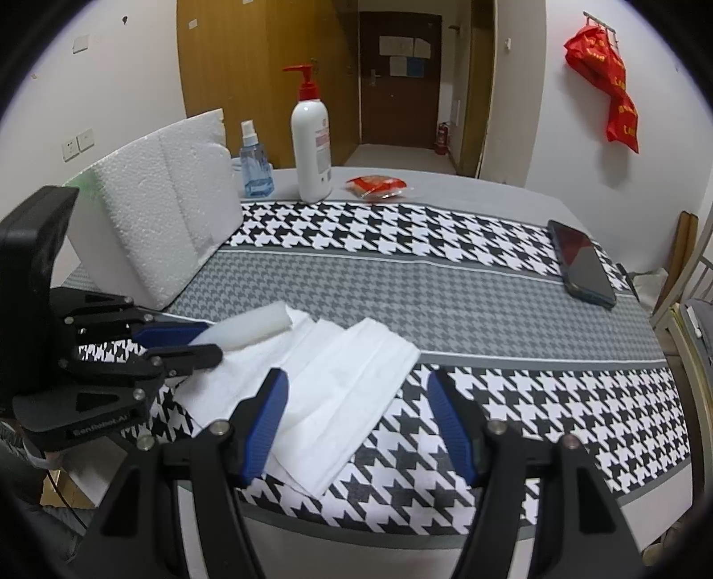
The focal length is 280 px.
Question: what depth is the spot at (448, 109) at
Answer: 2.790 m

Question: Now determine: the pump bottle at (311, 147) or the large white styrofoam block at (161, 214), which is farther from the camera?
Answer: the pump bottle

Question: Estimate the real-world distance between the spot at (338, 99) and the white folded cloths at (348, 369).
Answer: 2.813 m

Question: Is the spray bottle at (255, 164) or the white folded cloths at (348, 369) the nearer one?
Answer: the white folded cloths

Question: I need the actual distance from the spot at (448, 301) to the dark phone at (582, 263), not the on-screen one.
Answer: 0.206 m

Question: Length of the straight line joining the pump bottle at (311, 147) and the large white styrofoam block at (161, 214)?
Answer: 0.203 m

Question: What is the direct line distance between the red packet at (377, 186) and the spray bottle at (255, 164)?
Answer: 0.193 m

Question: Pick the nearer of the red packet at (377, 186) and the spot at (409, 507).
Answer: the spot at (409, 507)

